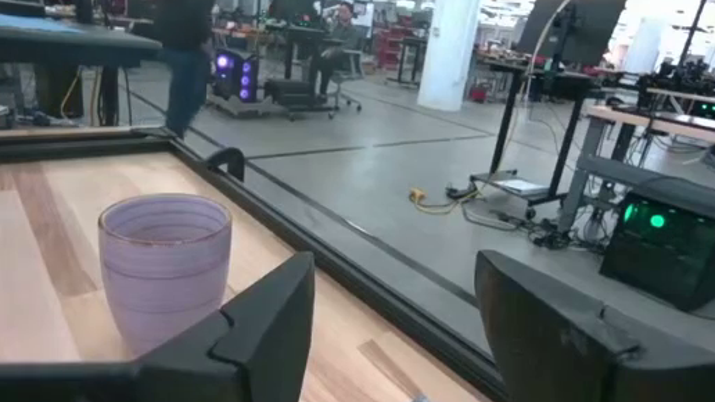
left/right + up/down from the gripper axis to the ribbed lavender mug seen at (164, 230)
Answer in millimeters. left 156, down 95
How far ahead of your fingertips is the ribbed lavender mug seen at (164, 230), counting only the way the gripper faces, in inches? 8.5
